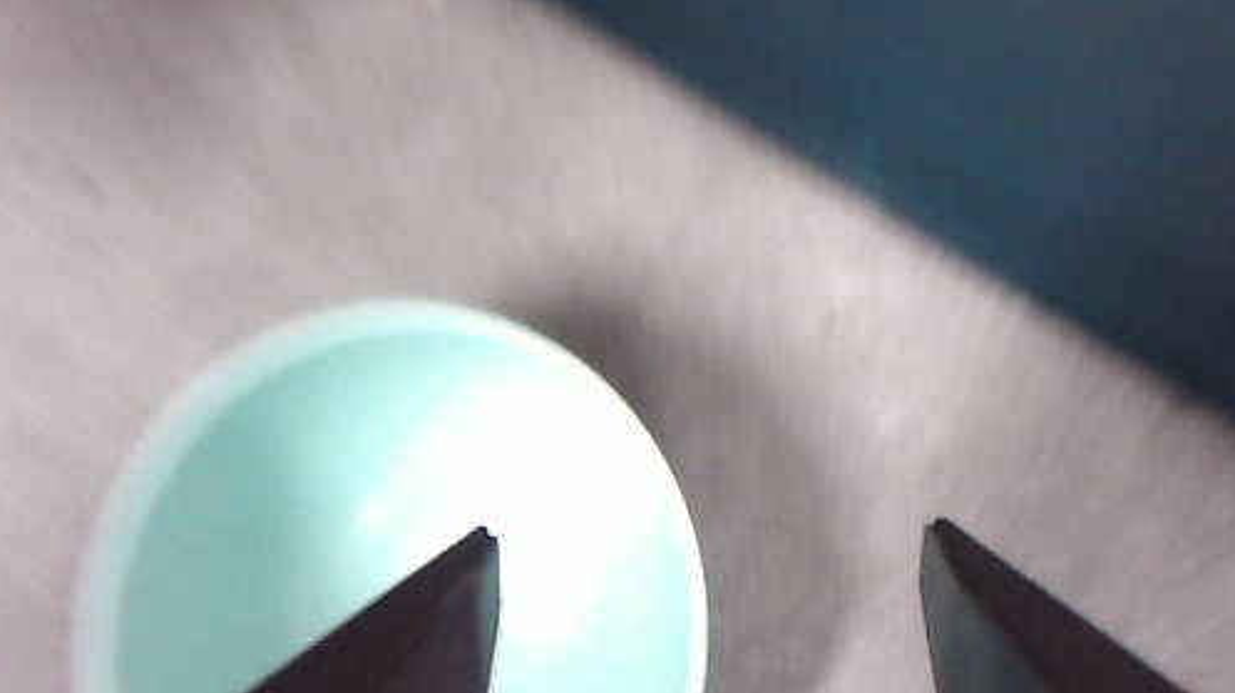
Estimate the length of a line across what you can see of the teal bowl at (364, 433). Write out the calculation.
Real span ≈ 11.1 cm
Edges: (121, 480), (701, 687)
Span in the image = √((701 - 121)² + (687 - 480)²) = 616 px
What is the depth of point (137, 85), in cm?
30.3
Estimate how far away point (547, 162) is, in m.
0.283
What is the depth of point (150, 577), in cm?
21.4
